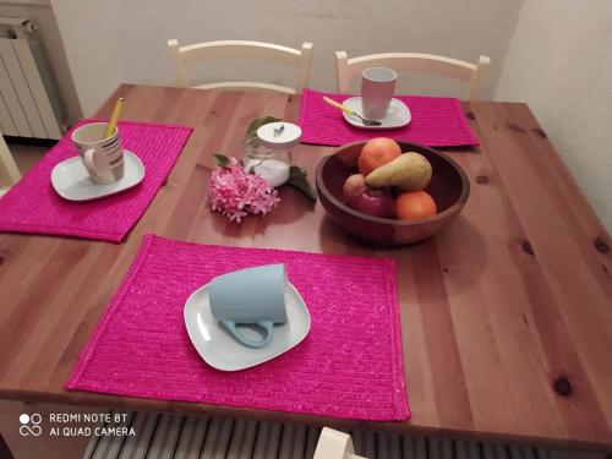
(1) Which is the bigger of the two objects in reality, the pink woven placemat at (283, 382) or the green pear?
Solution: pink woven placemat
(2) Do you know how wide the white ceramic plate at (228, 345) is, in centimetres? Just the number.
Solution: 16.7
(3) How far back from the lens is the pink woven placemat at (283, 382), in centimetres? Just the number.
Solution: 82.3
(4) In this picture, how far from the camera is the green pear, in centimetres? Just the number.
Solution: 98.9
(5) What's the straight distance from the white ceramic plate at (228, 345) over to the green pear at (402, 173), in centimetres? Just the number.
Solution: 38.3
